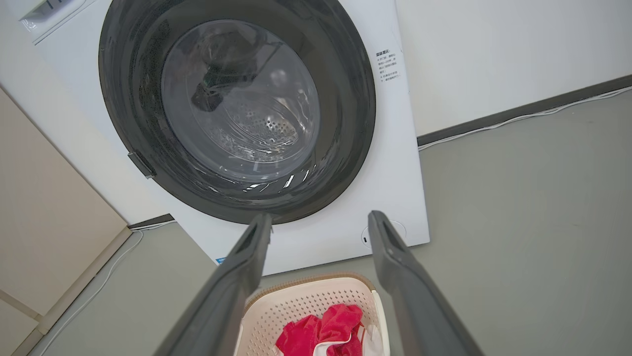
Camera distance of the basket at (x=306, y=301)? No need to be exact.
531 mm
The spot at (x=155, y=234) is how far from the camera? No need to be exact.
1254 mm
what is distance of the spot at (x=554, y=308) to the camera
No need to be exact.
422 mm
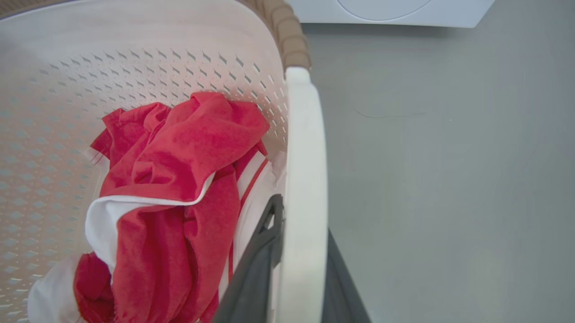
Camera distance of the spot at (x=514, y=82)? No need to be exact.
213 mm
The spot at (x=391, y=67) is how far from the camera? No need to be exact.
242 mm
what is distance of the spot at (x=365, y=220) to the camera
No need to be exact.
214 mm
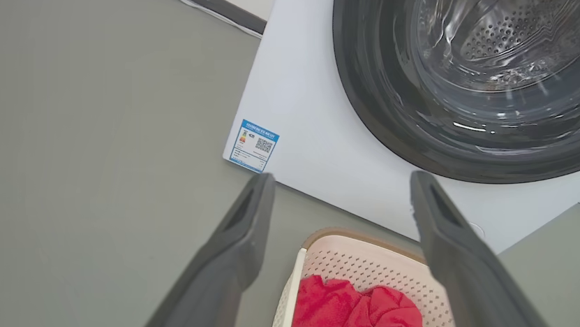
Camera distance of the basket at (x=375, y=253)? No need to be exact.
535 mm
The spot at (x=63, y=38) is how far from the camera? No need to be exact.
796 mm
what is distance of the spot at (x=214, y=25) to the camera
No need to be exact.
1016 mm
